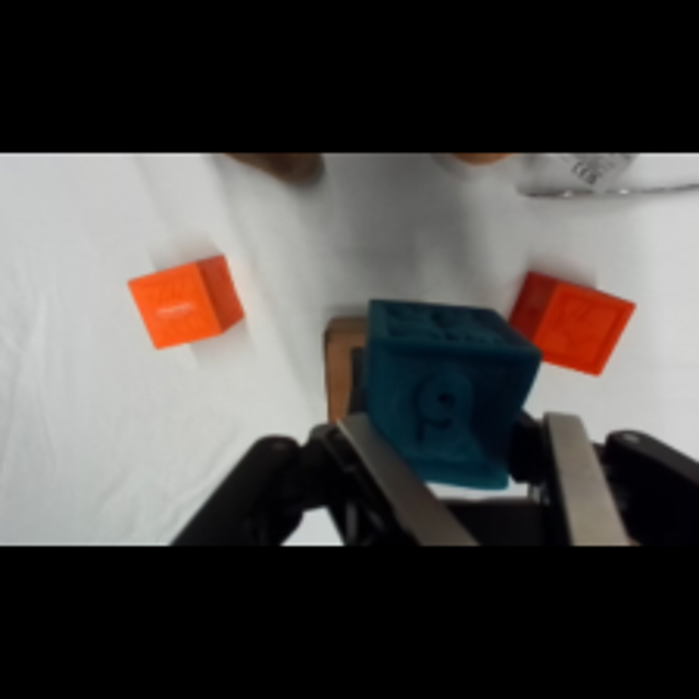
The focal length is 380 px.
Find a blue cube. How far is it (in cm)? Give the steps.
Location: (447, 388)
Edge pixels: (366, 387), (521, 403)
Span in the image = √((521 − 366)² + (403 − 387)²) = 156 px
Physical span ≈ 5.1 cm
Depth = focal length × physical span ÷ span in the image = 380 × 5.1 ÷ 156 = 12.4 cm
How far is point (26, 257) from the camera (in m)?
0.317
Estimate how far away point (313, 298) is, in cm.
31.3
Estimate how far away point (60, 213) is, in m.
0.303
